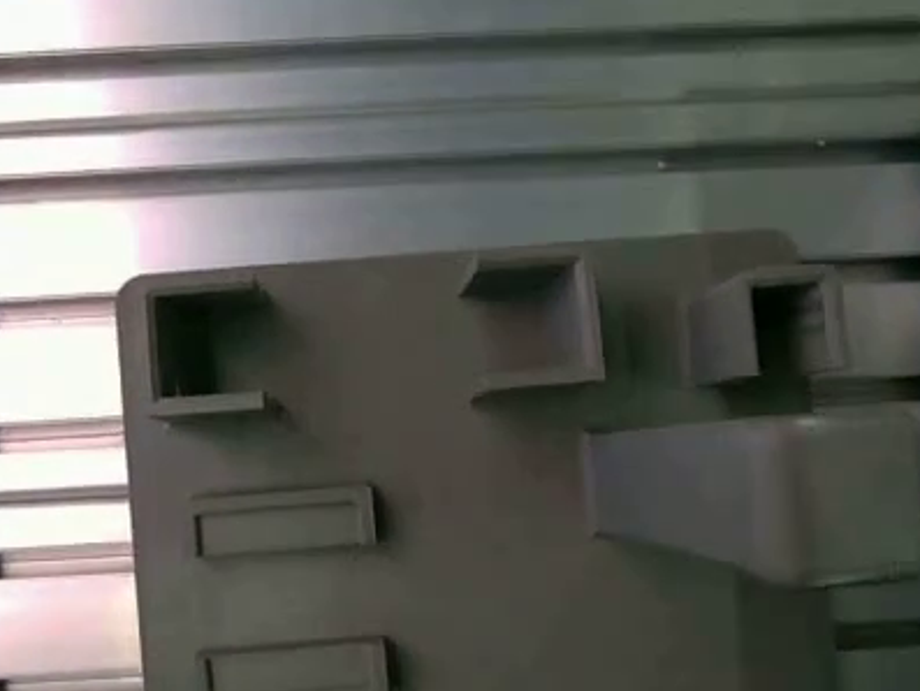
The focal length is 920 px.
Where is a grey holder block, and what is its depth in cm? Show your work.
Pixel: (786, 499)
Edge pixels: (753, 418), (762, 578)
Apparent size = √((762 − 753)² + (578 − 418)²) = 160 px
Actual size ≈ 2.7 cm
Depth = focal length × actual size / apparent size = 920 × 2.7 / 160 = 15.5 cm
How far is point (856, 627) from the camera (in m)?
0.297
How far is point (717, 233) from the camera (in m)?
0.292
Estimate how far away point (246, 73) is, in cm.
29.7
